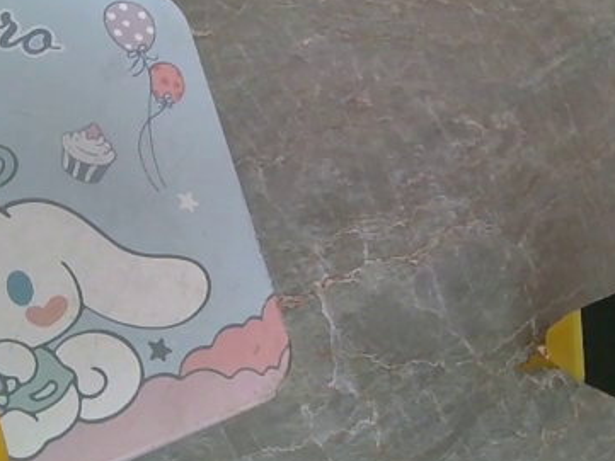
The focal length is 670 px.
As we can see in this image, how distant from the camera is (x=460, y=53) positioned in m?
0.41

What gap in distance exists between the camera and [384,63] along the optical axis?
0.36 meters

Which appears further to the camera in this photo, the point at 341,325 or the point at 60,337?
the point at 341,325

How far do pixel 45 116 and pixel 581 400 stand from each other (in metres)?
0.32

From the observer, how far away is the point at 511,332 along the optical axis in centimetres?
35.6

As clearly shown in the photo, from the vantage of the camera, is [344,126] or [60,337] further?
[344,126]

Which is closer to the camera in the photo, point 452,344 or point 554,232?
point 452,344

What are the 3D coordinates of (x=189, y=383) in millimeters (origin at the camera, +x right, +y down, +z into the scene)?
(-30, 39, 175)

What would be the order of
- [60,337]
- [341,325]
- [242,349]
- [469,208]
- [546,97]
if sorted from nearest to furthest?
[60,337], [242,349], [341,325], [469,208], [546,97]

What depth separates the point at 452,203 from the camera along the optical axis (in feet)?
1.18

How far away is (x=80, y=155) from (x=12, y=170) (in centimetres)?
1.7

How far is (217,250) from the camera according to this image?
0.19 meters

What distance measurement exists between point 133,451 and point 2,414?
3.1 cm

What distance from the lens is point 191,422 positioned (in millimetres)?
172

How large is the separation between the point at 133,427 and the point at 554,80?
39.4 centimetres

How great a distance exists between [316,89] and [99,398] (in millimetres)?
209

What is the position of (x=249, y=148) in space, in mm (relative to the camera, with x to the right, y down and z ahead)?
(-26, -37, 299)

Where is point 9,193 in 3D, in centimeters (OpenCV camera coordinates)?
(-7.2, -0.9, 16.3)

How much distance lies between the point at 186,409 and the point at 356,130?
0.655ft

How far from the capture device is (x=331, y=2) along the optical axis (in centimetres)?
35.8

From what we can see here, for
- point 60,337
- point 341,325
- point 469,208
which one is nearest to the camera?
point 60,337

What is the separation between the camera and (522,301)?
368 millimetres

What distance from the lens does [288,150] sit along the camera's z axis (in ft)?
1.02
